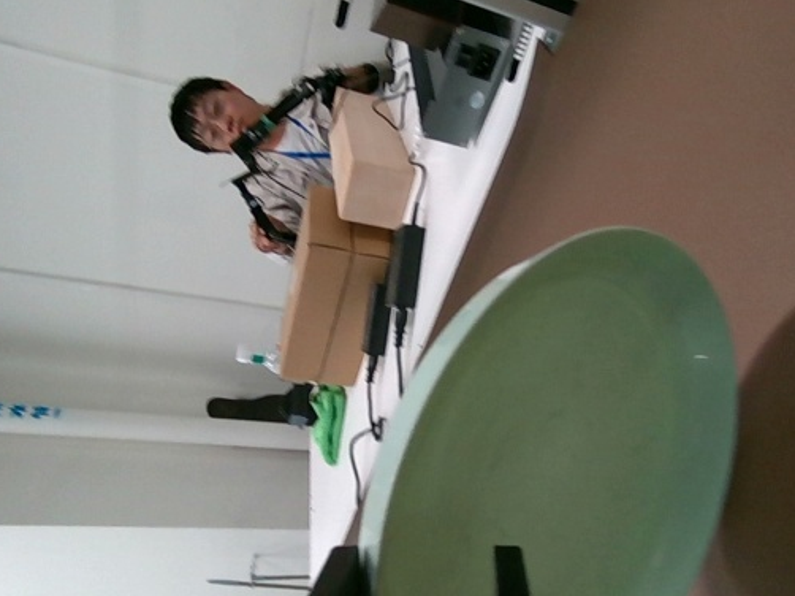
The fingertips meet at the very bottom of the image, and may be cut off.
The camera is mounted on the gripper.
Straight-line range from the fingertips to the green plate located at (x=562, y=422): 7.3 cm.
